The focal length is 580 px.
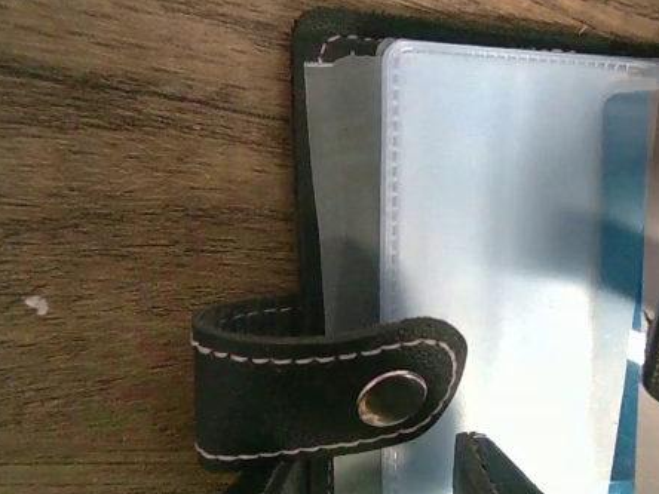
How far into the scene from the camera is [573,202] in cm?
10.0

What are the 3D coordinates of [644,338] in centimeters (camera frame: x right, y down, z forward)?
(5.9, 1.7, 10.4)

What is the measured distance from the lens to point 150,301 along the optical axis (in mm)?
86

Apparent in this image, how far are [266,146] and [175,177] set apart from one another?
0.014 meters

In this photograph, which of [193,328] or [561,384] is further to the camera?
[561,384]

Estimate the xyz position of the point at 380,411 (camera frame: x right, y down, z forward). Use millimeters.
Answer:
(7, 22, 76)

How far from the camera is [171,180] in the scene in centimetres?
8.4

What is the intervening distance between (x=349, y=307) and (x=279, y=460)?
25mm

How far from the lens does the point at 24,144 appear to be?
78mm

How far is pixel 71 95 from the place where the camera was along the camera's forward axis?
78 mm

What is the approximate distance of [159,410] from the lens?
0.291ft

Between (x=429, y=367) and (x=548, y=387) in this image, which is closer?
(x=429, y=367)

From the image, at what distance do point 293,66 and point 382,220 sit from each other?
0.027m

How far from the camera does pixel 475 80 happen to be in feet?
0.304

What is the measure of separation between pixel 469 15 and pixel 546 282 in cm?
4.8

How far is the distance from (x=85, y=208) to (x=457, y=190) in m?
0.056

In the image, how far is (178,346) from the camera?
8.8 cm

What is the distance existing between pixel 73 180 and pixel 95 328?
21 mm

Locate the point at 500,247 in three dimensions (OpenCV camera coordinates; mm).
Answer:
(29, 0, 98)

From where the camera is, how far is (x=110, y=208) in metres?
0.082
